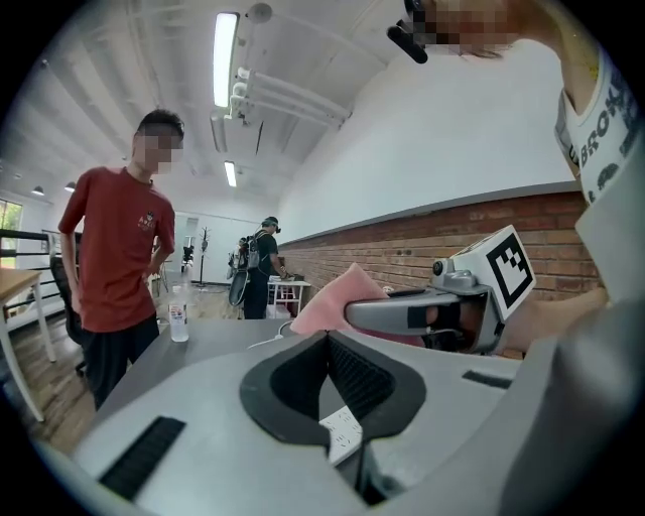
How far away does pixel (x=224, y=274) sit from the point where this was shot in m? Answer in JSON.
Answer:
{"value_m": 4.4}
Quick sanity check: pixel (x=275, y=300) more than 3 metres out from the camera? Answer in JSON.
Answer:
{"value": false}
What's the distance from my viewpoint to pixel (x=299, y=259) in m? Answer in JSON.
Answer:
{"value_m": 2.8}
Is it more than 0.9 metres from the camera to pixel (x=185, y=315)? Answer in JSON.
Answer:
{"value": false}
